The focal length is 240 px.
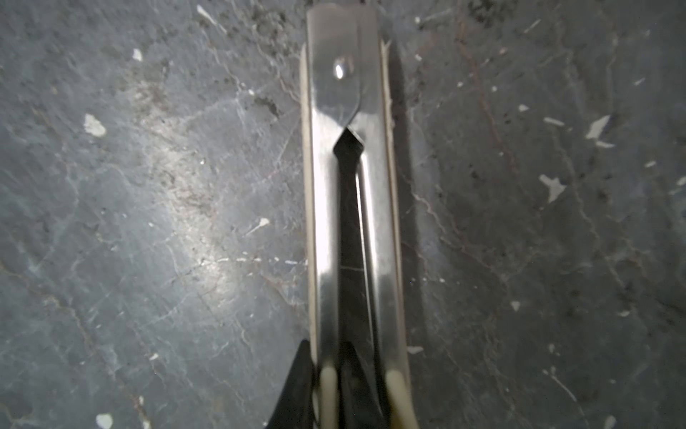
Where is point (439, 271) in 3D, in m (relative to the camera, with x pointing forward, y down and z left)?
(0.095, 0.021, -0.043)

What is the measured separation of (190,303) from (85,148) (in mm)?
63

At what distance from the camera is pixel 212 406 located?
10.2 cm

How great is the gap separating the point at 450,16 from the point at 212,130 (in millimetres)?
89

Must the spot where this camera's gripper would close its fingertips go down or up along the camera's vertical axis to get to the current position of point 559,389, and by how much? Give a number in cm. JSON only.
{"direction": "down", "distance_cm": 2.1}

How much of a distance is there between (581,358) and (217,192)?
0.164 metres

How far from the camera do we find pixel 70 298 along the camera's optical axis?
92mm

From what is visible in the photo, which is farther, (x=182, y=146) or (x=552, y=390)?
(x=552, y=390)

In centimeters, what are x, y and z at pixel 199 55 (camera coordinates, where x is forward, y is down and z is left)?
(8.0, -4.9, 4.3)

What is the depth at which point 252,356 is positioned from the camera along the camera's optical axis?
98mm

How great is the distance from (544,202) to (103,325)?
177mm

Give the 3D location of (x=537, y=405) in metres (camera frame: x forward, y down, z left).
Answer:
(0.107, 0.079, -0.092)

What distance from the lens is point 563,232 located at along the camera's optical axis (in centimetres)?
9.4

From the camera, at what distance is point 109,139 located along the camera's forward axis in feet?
0.273

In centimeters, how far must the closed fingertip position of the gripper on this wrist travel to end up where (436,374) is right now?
4.7

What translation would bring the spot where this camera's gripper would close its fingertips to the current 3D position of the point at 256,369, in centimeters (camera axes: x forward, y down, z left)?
(0.4, 0.9, 3.1)

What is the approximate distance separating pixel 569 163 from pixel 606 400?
0.338 ft

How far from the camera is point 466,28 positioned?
81 mm

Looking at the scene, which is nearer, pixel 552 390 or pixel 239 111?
pixel 239 111

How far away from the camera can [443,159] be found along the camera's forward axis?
88mm

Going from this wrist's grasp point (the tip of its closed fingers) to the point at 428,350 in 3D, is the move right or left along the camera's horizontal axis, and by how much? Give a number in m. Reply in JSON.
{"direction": "right", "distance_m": 0.041}

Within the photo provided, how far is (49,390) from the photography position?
9.8 cm

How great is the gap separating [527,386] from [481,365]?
24 mm

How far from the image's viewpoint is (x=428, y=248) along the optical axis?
0.094m
